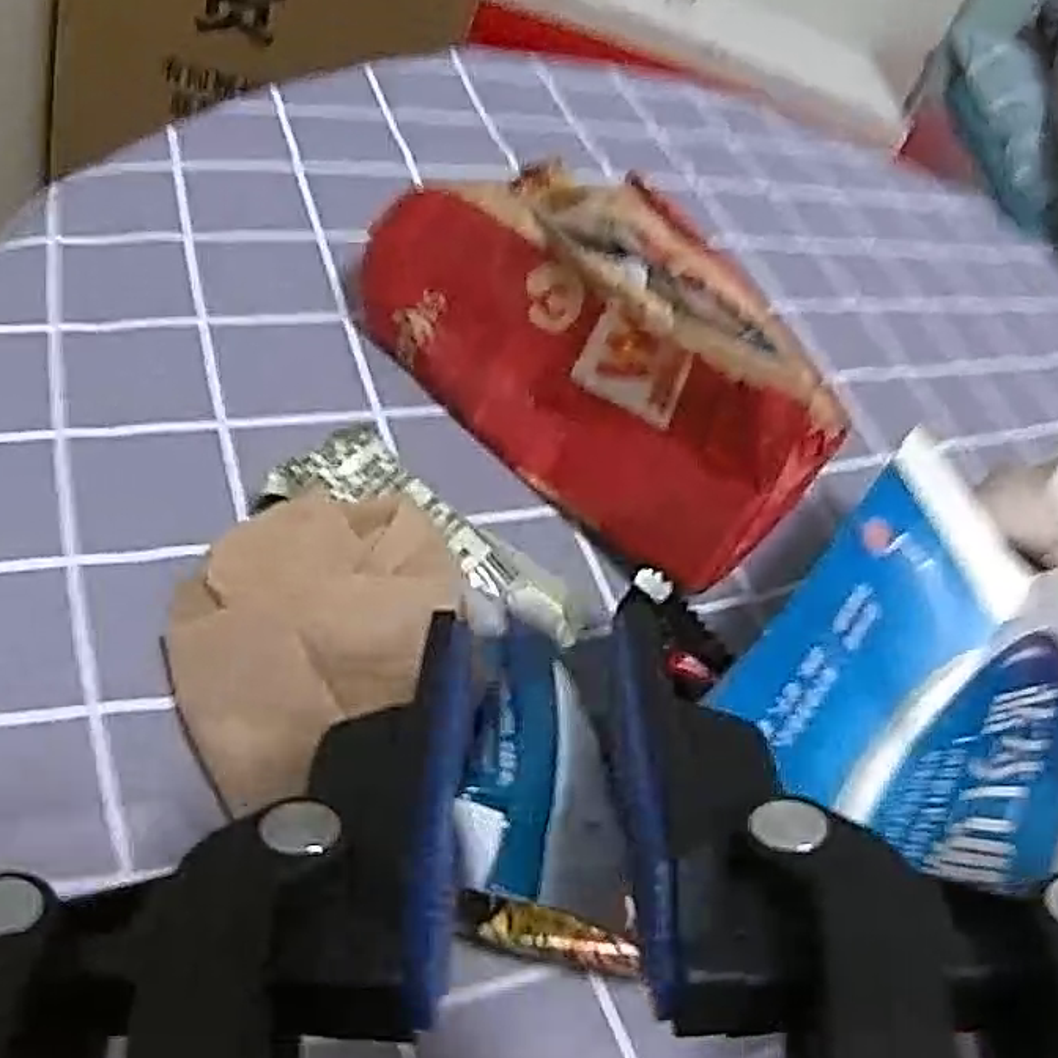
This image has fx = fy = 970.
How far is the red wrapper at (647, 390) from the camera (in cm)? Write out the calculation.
Real span ≈ 11.9 cm
Edges: (433, 186), (779, 517)
Apparent span = √((779 − 433)² + (517 − 186)²) = 479 px
Distance from the camera = focal length × real span / apparent span = 970 × 11.9 / 479 = 24.1 cm
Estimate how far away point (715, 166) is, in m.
0.381
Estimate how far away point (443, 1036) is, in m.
0.142
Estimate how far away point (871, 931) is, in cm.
6.5
